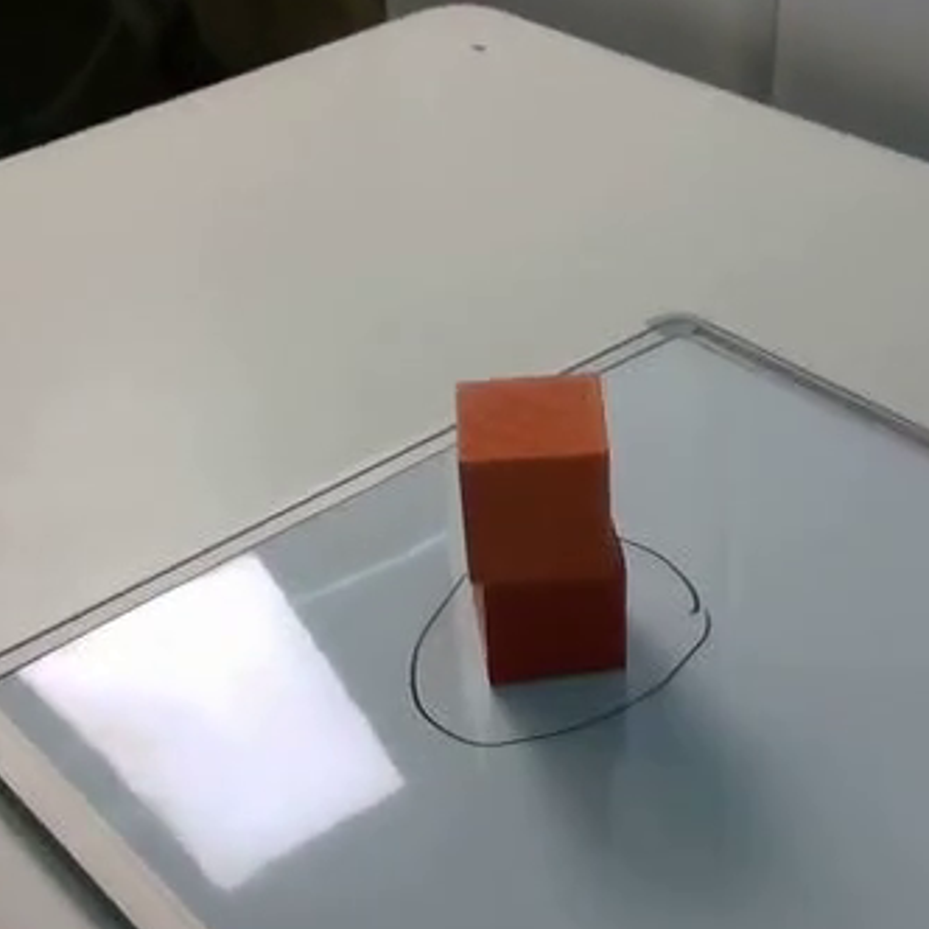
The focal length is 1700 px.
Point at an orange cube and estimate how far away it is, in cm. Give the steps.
Pixel: (533, 451)
Edges: (528, 378), (541, 582)
Apparent span = √((541 - 528)² + (582 - 378)²) = 204 px
True span ≈ 6.9 cm
Distance = focal length × true span / apparent span = 1700 × 6.9 / 204 = 57.5 cm
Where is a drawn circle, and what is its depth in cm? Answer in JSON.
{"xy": [670, 619], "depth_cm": 63.6}
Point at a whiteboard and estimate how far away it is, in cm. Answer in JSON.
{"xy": [868, 913], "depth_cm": 52.1}
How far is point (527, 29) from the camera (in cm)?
112.8
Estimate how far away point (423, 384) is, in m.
0.786
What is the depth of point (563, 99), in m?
1.032
